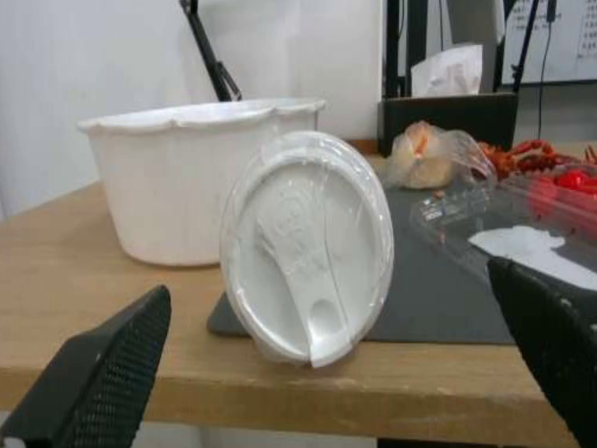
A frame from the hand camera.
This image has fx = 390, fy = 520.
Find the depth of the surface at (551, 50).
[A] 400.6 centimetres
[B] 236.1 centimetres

B

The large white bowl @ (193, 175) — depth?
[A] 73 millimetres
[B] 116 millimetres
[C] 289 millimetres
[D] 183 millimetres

C

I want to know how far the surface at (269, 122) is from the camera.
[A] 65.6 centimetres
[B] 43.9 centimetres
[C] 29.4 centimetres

C

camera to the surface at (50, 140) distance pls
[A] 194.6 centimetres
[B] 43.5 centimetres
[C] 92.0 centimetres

C

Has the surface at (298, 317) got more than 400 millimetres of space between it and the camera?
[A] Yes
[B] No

B

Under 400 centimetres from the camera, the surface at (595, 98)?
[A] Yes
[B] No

A

